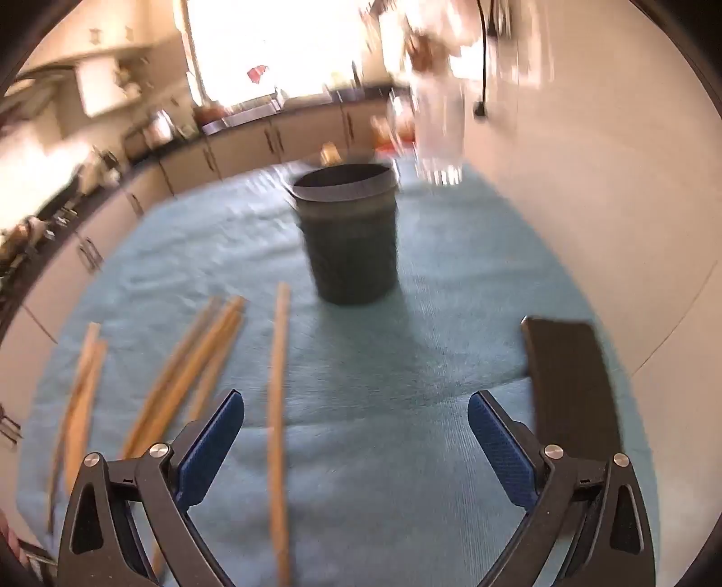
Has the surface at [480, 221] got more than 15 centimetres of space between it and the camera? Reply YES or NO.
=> YES.
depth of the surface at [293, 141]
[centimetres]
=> 120.3 centimetres.
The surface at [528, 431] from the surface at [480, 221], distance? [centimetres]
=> 29.1 centimetres.
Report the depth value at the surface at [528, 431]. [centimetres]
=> 7.4 centimetres.
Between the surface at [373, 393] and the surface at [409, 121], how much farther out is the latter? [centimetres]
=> 78.3 centimetres.
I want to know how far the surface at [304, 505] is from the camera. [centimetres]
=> 12.6 centimetres.
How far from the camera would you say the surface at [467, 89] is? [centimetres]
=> 51.3 centimetres.
